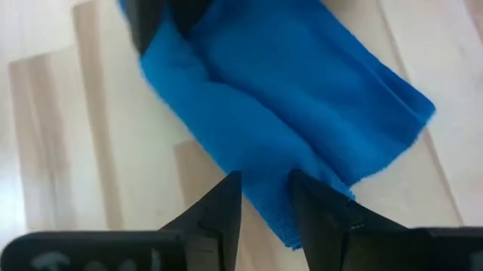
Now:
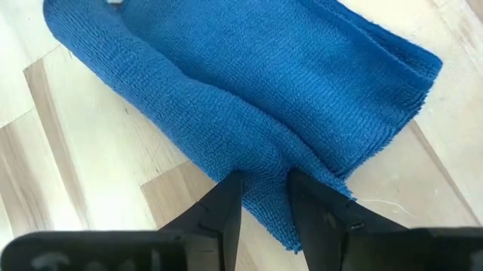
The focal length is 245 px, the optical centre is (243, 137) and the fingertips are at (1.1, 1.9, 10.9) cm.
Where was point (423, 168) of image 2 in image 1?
[428, 180]
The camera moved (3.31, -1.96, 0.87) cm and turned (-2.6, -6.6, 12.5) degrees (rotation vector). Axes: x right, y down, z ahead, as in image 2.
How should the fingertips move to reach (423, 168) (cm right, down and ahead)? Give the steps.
Same point in image 1: (428, 180)
Lens distortion: small
Corrected for the turn = (428, 180) rotated by (2.6, 6.6, -12.5) degrees = (480, 124)
Shift in x = 480 - 423 = 57 px
Pixels from centre = 480 - 243 = 237 px
Depth = (focal length · move right - pixels from centre · move ahead) / shift = (245 · 3.31 - 237 · 0.87) / 57 = (810.95 - 206.19) / 57 = 604.76 / 57 = 10.6 cm
Right of the camera = (x - centre x) · depth / focal length = (423 - 243) · 10.6 / 245 = 7.8 cm
Down from the camera = (y - centre y) · depth / focal length = (168 - 137) · 10.6 / 245 = 1.3 cm
From the fingertips = (right, down, depth) - fingertips = (7.8, 1.3, 10.6) - (1.1, 1.9, 10.9) = (6.7, -0.6, -0.3) cm
Between the fingers? no
